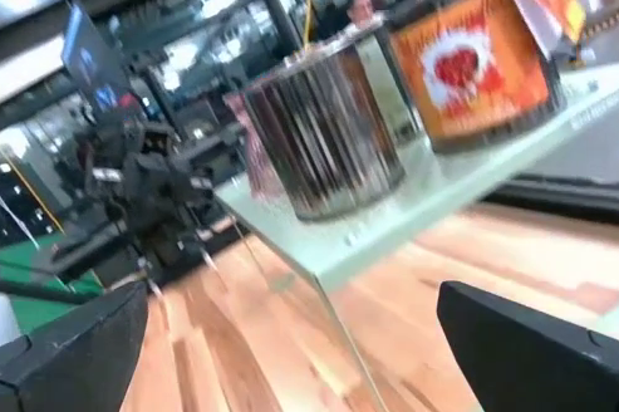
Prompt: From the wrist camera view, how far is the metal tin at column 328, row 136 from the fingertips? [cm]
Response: The metal tin at column 328, row 136 is 14.0cm away.

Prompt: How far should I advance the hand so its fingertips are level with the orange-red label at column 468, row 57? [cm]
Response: Looks like 13.3cm.

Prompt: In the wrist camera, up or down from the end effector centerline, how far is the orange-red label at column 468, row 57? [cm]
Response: Go 6.4cm up.

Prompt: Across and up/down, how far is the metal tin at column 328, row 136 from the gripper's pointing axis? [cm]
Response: It's 2.6cm right and 2.3cm up in the gripper's frame.

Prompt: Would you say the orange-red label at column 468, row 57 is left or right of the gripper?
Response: Right.

